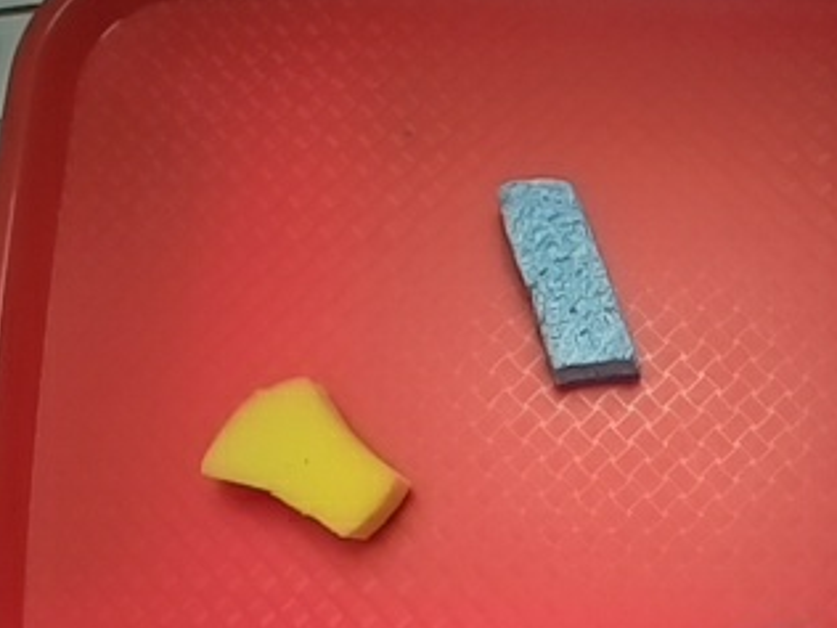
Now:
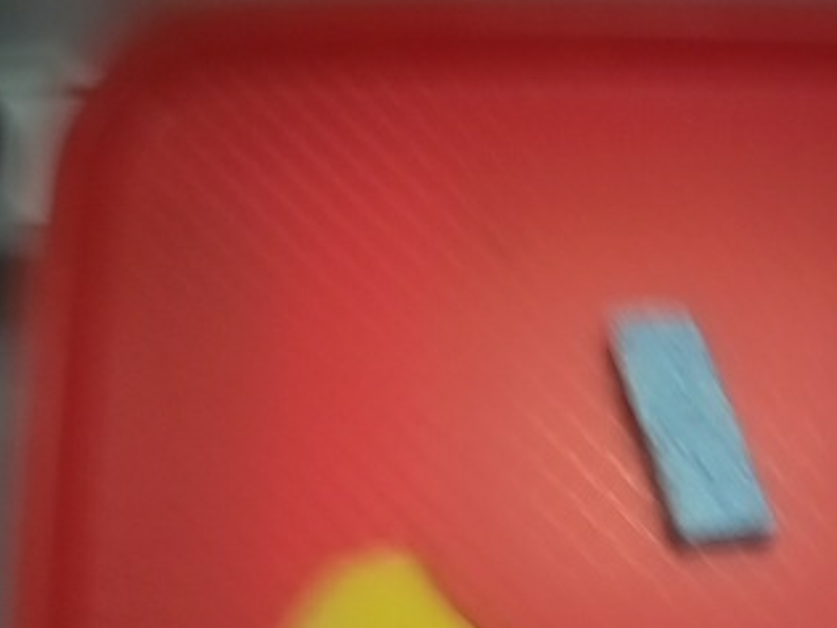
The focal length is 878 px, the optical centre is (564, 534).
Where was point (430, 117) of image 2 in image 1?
[343, 19]
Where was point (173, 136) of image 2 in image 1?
[122, 41]
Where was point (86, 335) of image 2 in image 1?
[42, 211]
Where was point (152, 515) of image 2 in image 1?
[95, 364]
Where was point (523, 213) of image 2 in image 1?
[422, 98]
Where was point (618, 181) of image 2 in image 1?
[506, 70]
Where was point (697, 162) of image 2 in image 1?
[577, 53]
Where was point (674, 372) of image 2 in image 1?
[549, 228]
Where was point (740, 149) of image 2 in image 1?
[614, 41]
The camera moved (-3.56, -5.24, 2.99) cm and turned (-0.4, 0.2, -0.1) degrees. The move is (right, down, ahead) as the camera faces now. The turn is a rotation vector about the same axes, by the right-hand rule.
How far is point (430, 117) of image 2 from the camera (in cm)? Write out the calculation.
Match in image 1: (343, 19)
Lens distortion: too large to triangulate
Estimated depth: about 25.3 cm
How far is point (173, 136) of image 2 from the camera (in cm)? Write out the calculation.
Match in image 1: (122, 41)
Lens distortion: too large to triangulate
Estimated depth: about 25.5 cm
